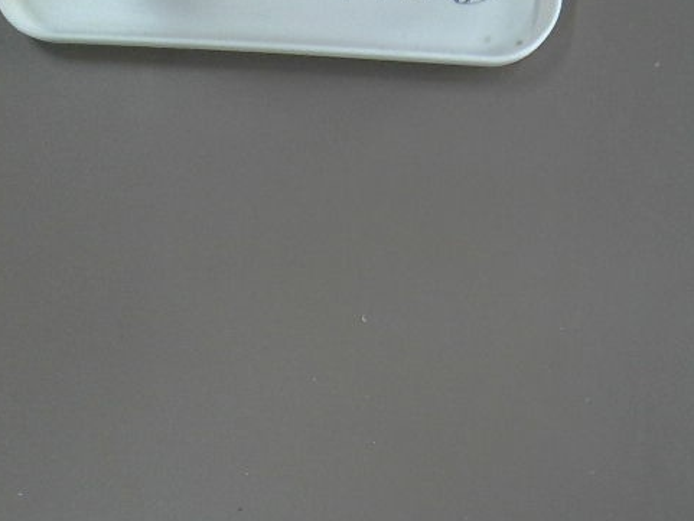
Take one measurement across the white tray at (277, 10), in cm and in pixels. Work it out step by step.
True size ≈ 30.2 cm
Opposite edges: (6, 17), (557, 17)
Apparent size = 557 − 6 = 551 px
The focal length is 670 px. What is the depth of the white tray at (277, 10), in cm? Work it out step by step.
Depth = focal length × true size / apparent size = 670 × 30.2 / 551 = 36.7 cm
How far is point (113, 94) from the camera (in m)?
0.372
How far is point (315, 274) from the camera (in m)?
0.363
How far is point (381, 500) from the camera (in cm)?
35.7
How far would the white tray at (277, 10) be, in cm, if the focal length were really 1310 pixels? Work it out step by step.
Depth = focal length × true size / apparent size = 1310 × 30.2 / 551 = 71.8 cm
